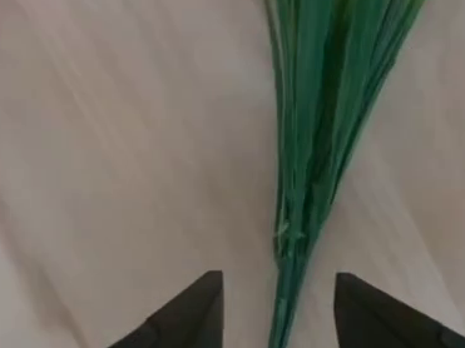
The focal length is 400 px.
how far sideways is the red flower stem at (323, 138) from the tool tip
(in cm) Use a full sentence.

Lining my fingers up with the red flower stem at (323, 138) takes a sideways move of 1.9 cm to the right.

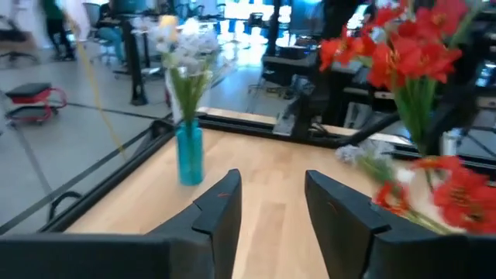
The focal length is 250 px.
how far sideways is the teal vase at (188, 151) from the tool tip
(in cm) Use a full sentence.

Lining my fingers up with the teal vase at (188, 151) takes a sideways move of 13.8 cm to the left.

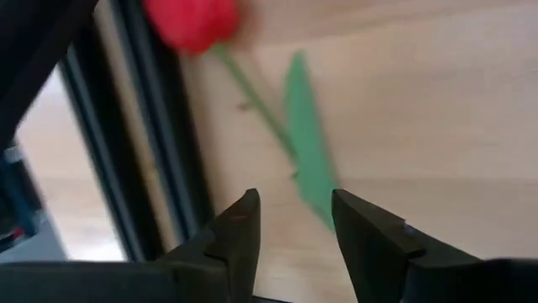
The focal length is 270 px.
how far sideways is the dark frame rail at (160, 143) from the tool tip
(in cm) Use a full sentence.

Lining my fingers up with the dark frame rail at (160, 143) takes a sideways move of 8.1 cm to the left.

